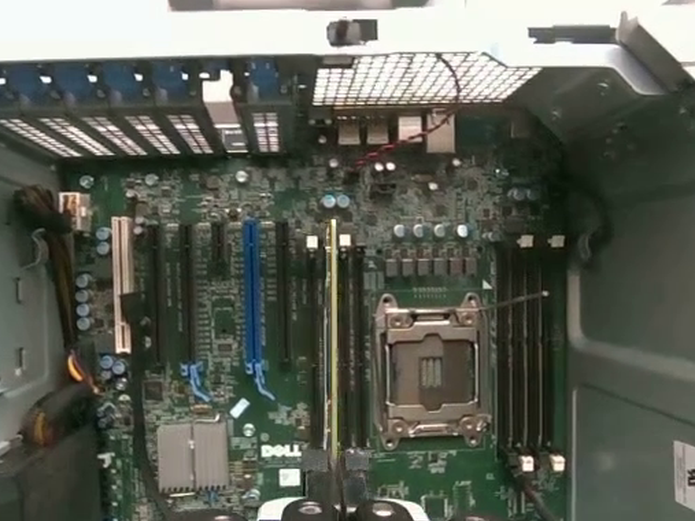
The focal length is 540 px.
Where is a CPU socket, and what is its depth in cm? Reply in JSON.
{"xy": [429, 364], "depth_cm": 35.5}
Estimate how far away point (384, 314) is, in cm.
35.3
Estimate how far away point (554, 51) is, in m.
0.22
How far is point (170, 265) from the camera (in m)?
0.35
